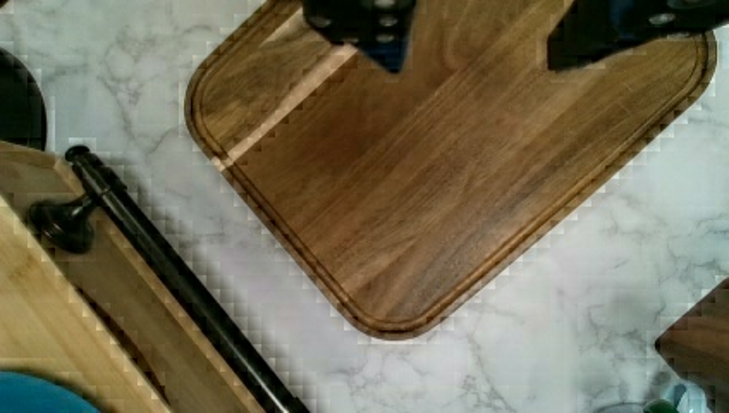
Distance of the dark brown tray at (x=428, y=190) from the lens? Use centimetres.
45 cm
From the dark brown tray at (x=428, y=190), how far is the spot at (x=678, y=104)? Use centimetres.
22 cm
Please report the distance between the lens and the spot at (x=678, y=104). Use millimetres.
441 mm
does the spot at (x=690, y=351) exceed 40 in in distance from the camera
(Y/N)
N
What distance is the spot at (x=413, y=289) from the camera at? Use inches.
17 in
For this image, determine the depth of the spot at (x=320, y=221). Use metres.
0.46 m
